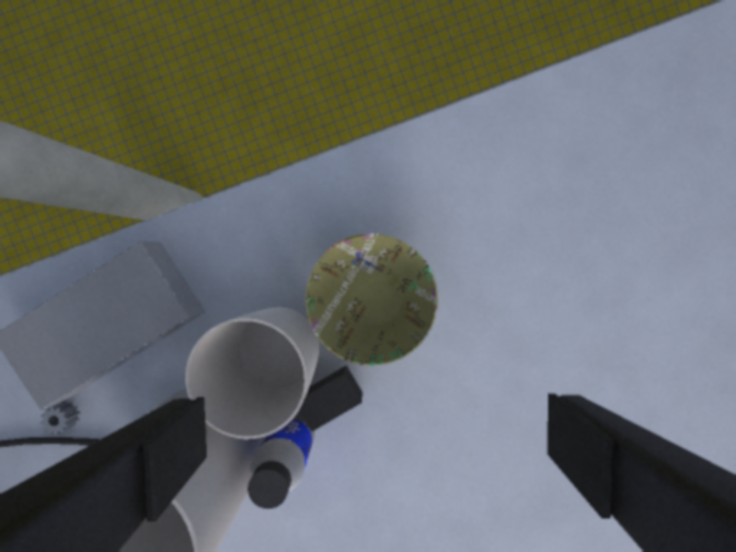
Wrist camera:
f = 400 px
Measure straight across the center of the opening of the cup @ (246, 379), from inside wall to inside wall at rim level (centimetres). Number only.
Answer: 8.3
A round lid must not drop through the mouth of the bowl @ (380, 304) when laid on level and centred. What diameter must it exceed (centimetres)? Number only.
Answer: 10.5
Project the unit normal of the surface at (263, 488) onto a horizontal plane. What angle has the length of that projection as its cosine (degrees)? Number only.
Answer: 90
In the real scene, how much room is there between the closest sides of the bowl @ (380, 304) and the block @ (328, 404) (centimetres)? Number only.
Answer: 2.3
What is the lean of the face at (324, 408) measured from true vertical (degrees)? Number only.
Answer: 90
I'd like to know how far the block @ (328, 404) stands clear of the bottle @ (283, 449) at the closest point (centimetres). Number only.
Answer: 0.6
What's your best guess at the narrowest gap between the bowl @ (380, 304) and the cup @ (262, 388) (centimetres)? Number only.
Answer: 0.7
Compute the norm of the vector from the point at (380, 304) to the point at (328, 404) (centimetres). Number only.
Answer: 10.1
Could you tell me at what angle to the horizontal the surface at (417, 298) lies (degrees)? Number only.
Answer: 56
